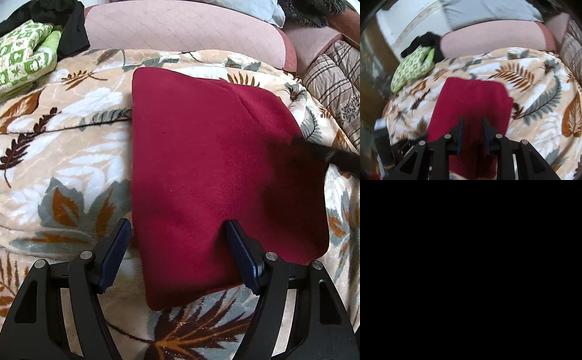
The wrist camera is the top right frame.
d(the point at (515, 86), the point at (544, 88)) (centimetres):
9.7
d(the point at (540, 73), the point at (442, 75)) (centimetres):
43.5
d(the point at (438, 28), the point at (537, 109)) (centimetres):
90.5
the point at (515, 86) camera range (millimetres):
245
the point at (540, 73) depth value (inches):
9.0
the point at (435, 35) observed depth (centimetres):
44.9
